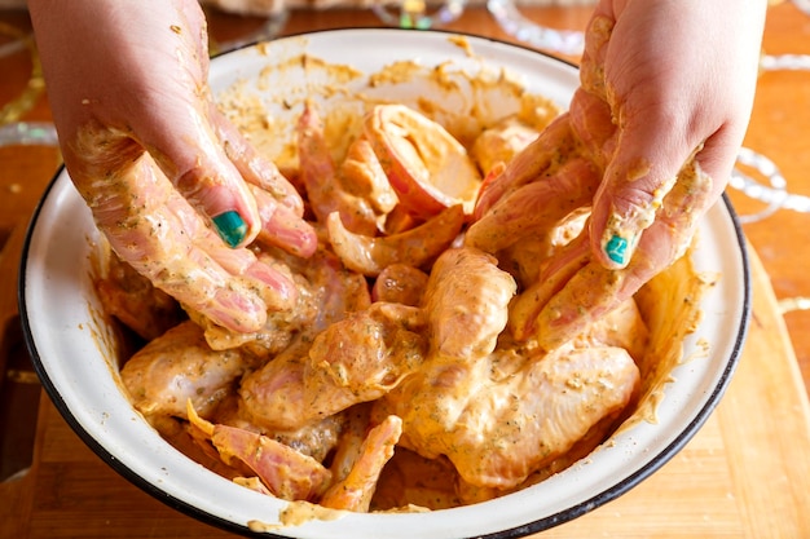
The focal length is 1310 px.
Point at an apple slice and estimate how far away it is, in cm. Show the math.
Location: (422, 160)
Opposite edges: (372, 110), (471, 213)
Size in the image = √((471 - 372)² + (213 - 110)²) = 143 px
Real size ≈ 6.6 cm
Depth = focal length · real size / size in the image = 1310 · 6.6 / 143 = 60.5 cm
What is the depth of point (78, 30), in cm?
42.9
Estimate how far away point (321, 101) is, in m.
0.63
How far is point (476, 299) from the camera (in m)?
0.48
